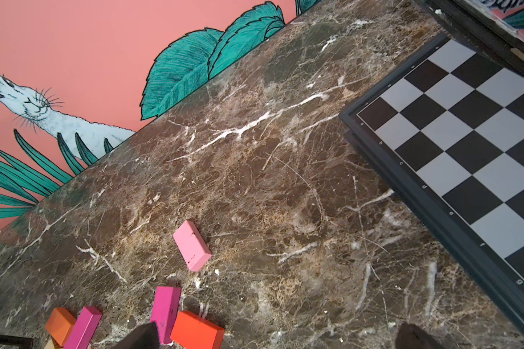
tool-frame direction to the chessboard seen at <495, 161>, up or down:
up
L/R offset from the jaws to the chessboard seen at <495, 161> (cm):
right: 17.0
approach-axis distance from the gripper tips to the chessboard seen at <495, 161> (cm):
12.0
